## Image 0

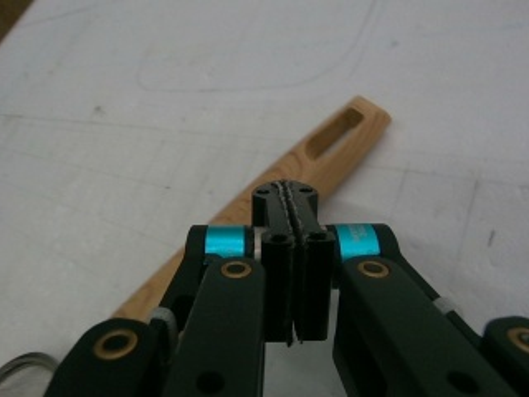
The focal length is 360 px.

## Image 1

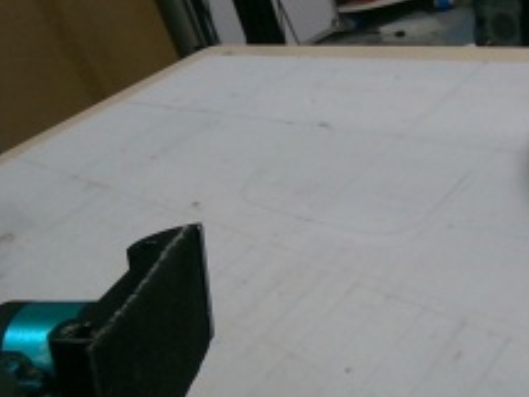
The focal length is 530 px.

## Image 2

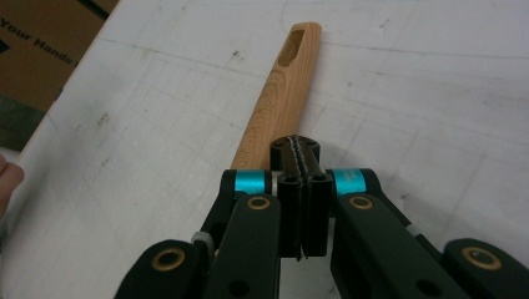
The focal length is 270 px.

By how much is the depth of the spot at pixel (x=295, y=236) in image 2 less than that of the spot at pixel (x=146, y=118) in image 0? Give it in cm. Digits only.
12.2

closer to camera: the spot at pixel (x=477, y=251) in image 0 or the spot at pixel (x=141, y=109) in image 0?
spot at pixel (x=477, y=251) in image 0

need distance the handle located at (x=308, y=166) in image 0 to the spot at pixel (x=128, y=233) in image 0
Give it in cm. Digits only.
9.3

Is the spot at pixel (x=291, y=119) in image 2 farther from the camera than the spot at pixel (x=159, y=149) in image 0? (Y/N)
N

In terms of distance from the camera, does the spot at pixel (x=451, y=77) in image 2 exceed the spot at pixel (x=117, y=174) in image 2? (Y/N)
N

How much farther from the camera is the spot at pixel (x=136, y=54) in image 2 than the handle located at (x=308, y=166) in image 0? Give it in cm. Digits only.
15.8

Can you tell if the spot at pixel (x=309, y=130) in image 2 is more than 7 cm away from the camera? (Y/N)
Y

